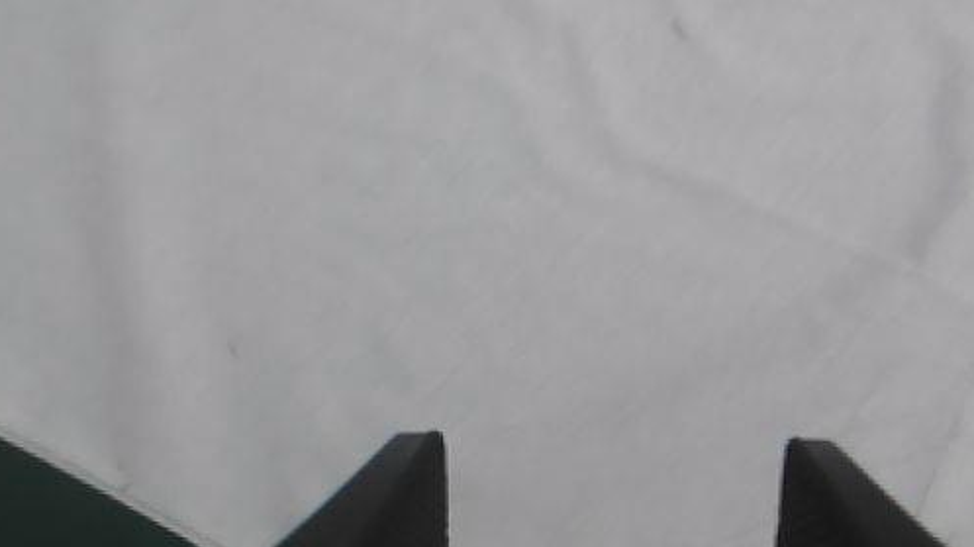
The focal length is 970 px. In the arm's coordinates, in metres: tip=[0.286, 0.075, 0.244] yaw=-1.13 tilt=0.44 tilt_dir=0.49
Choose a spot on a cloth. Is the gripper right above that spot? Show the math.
Cloth: at (624, 157)
Where the gripper would land: (614, 404)
Gap right in the picture ≈ 0.001 m
Gap up in the picture ≈ 0.073 m
Picture right, in the arm's axes = (cos(yaw), sin(yaw)) = (cos(-1.13), sin(-1.13)) = (0.427, -0.904)
Picture up, in the arm's axes = (-sin(yaw), cos(yaw)) = (0.904, 0.427)
Move = gap right × picture right + gap up × picture up = 0.001 × (0.427, -0.904) + 0.073 × (0.904, 0.427) = (0.066, 0.030) m
Target = tip + move = (0.286, 0.075) + (0.066, 0.030) = (0.352, 0.105) m
Length of the move = √(0.066² + 0.030²) = 0.072 m
Lined up (within 0.02 m)? 0.072 ≥ 0.02, so no
